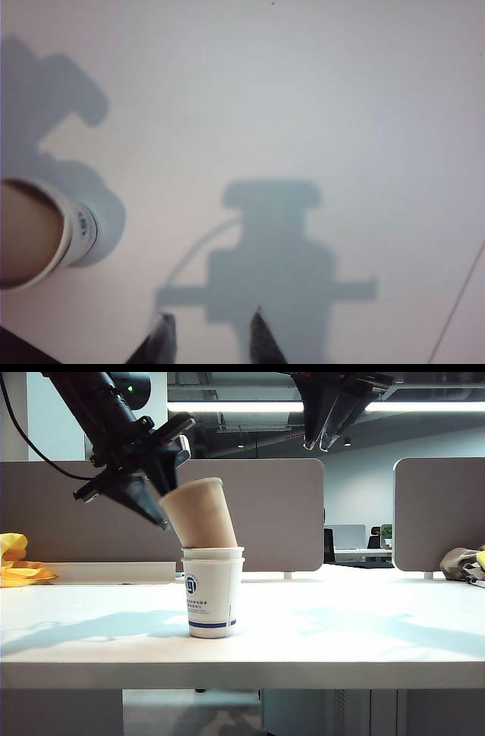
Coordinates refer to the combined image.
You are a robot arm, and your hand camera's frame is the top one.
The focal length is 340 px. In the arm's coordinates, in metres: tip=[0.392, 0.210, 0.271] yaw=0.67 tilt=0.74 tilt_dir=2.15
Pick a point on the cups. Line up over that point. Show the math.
Cups: pixel (76, 228)
Spot straight below the gripper: (218, 265)
Error right in the image: about -0.101 m
Error up in the image: about 0.029 m
Image right, in the arm's axes = (cos(yaw), sin(yaw)) = (cos(0.67), sin(0.67)) = (0.784, 0.621)
Image up, in the arm's axes = (-sin(yaw), cos(yaw)) = (-0.621, 0.784)
Move = error right * image right + error up * image up = -0.101 * (0.784, 0.621) + 0.029 * (-0.621, 0.784) = (-0.097, -0.040) m
New position = tip + move = (0.392, 0.210) + (-0.097, -0.040) = (0.295, 0.170) m
Length of the move = sqrt((-0.097)^2 + (-0.040)^2) = 0.105 m
Already lined up (within 0.02 m)? 0.105 >= 0.02, so no
